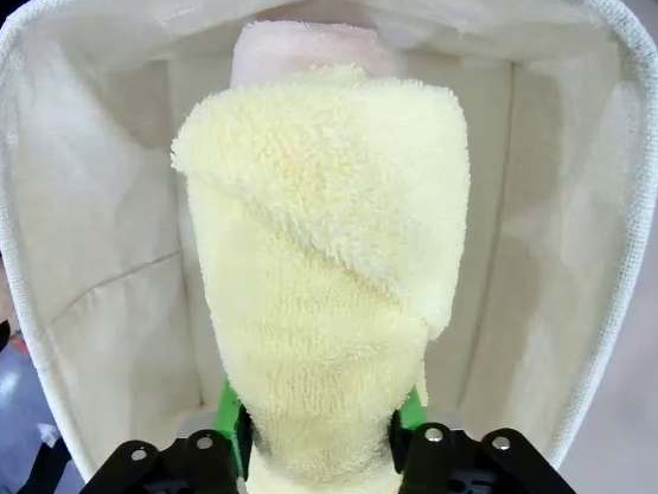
1. Distance from the yellow towel at (325,283) to the pale pink towel at (308,52) in inches?
4.2
2. Depth reading at the pale pink towel at (308,52) in inches?
6.2
3. For the spot at (166,348) and the spot at (432,459), which is farther from the camera?
spot at (166,348)
4. Which has more distance from the camera: the spot at (387,432) or the yellow towel at (325,283)?
spot at (387,432)
